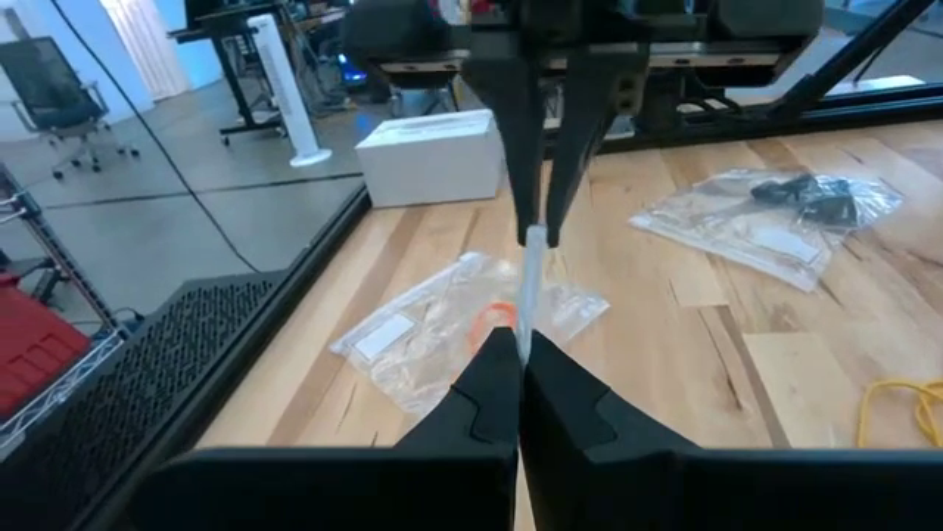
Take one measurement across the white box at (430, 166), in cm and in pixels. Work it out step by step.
Real size ≈ 10.6 cm
Edge pixels: (425, 117), (435, 201)
Size in pixels = √((435 - 425)² + (201 - 117)²) = 85 px
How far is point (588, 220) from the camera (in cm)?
47.6
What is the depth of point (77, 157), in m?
4.00
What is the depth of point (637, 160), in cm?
58.0
